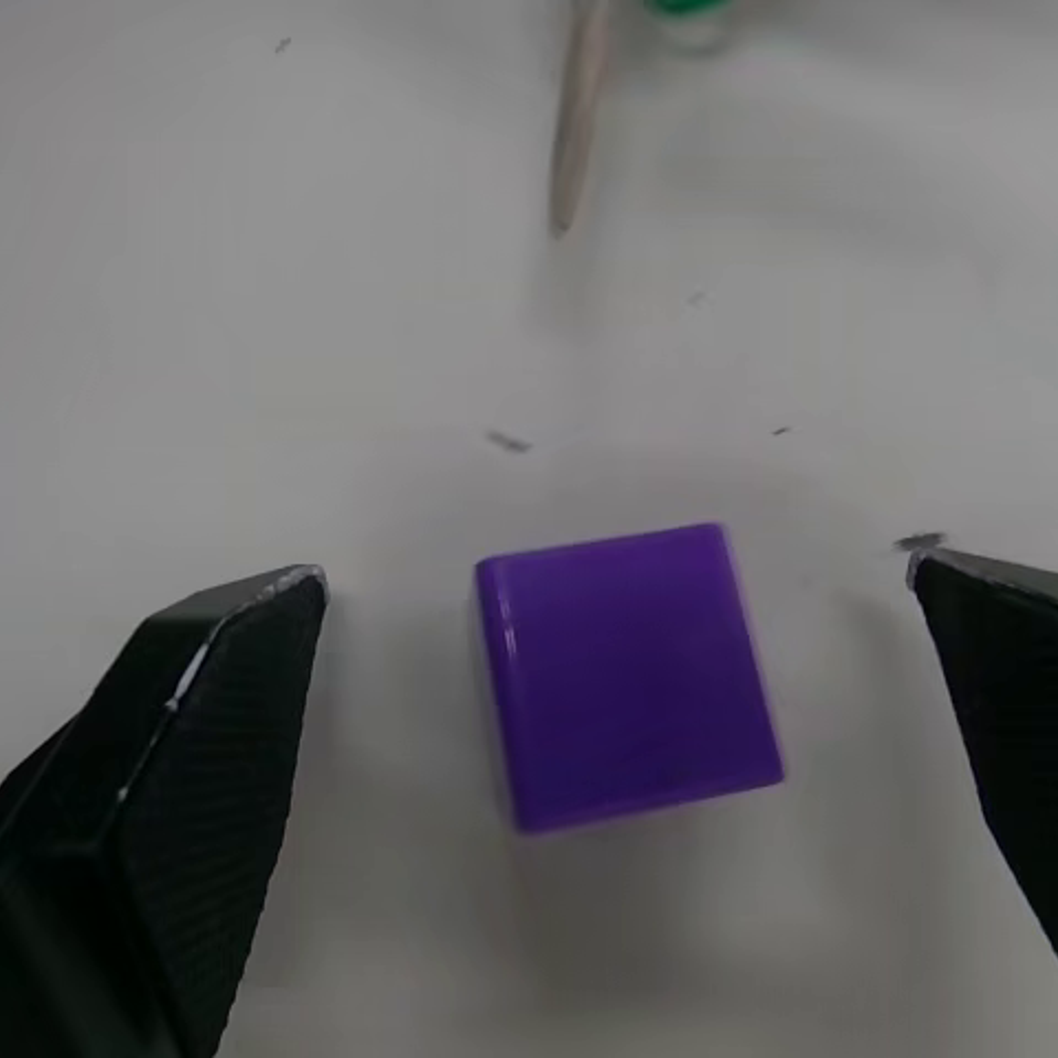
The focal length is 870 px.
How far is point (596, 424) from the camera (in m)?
0.128
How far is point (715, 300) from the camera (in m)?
0.137
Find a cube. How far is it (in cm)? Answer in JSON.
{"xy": [624, 673], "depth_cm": 9.1}
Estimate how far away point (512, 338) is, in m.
0.132
